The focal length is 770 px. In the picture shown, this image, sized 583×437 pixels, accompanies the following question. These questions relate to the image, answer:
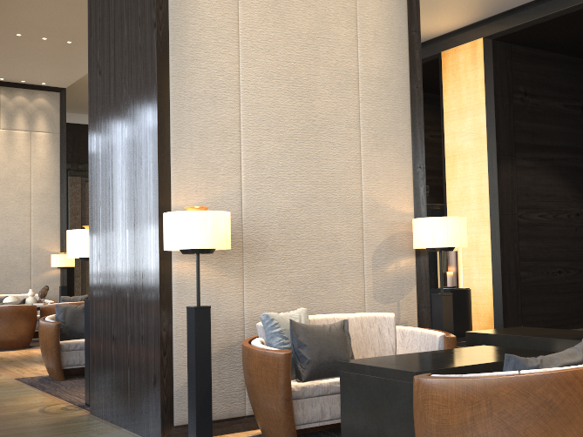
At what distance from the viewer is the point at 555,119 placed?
11.4m

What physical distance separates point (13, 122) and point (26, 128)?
23 centimetres

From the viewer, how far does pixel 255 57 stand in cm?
500

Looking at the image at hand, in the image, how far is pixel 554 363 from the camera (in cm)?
290

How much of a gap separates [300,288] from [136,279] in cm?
105

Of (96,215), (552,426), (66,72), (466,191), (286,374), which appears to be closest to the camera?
(552,426)

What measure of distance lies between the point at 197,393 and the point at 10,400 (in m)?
2.66

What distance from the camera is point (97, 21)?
551cm

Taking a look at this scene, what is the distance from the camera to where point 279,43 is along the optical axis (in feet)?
16.7

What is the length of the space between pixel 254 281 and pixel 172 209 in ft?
2.32

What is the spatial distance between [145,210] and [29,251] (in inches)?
349

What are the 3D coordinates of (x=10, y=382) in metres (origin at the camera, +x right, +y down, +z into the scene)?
(-2.61, 1.52, 7.22)

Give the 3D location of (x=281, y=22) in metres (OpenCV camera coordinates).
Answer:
(-0.07, -1.30, 5.12)

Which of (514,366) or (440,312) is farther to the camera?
(440,312)

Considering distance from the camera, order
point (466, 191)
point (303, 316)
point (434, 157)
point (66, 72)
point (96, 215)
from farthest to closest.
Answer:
1. point (434, 157)
2. point (66, 72)
3. point (466, 191)
4. point (96, 215)
5. point (303, 316)

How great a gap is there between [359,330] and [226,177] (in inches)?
52.2

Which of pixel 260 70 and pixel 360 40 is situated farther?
pixel 360 40

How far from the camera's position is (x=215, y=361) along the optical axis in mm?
4695

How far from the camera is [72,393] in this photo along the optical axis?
6401 mm

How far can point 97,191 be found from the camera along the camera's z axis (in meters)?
5.45

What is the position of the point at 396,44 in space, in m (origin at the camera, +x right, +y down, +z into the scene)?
(0.78, -1.28, 5.66)

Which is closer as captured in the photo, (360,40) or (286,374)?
(286,374)

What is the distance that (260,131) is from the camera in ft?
16.3
